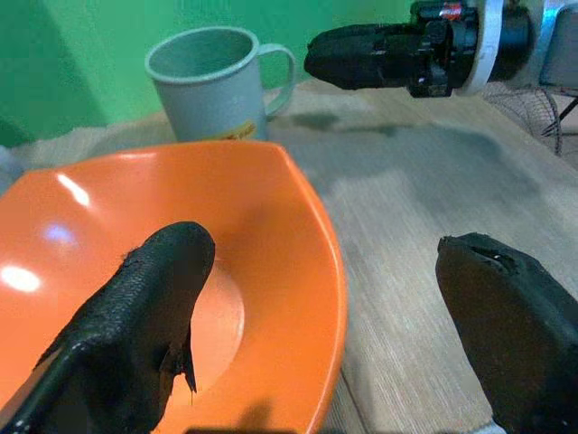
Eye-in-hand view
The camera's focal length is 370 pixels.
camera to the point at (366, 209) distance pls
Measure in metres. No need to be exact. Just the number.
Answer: 0.26
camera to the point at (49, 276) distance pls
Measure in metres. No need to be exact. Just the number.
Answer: 0.20
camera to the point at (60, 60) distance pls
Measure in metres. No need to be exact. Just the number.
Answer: 0.31
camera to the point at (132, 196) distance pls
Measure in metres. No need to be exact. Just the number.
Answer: 0.22
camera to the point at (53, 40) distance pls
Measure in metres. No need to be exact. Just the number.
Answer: 0.30
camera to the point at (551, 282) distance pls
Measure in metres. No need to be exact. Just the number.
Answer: 0.07
